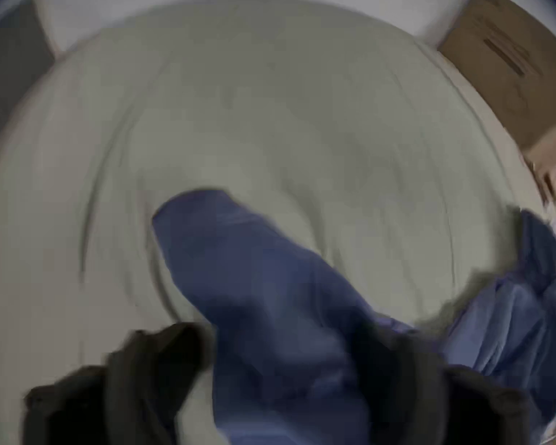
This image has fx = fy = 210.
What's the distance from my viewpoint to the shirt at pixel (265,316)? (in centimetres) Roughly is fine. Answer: about 9 cm
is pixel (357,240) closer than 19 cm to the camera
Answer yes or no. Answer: yes
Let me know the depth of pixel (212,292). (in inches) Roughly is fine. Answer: about 4 in
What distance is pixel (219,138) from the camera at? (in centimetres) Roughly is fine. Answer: about 11 cm
